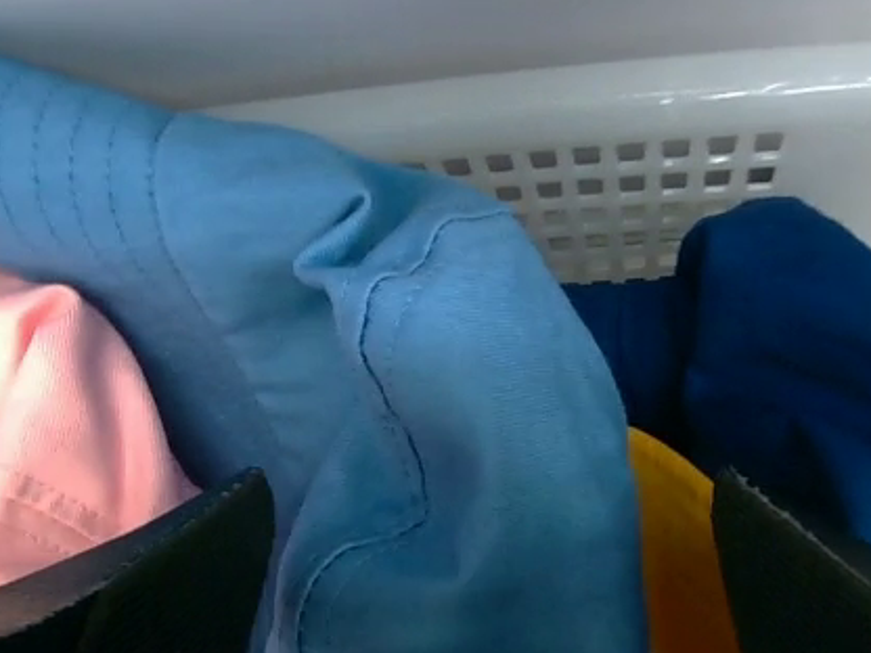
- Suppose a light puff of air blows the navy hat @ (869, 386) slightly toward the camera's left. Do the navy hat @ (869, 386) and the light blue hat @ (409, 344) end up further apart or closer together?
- Closer together.
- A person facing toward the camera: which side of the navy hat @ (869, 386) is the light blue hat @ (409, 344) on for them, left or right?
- Right.
